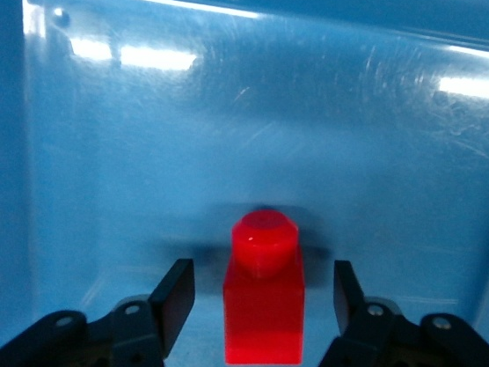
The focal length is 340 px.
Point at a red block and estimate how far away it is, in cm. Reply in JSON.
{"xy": [265, 279], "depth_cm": 12.5}
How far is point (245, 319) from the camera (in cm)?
12.5
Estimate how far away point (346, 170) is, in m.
0.146
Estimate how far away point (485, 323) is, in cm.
16.5
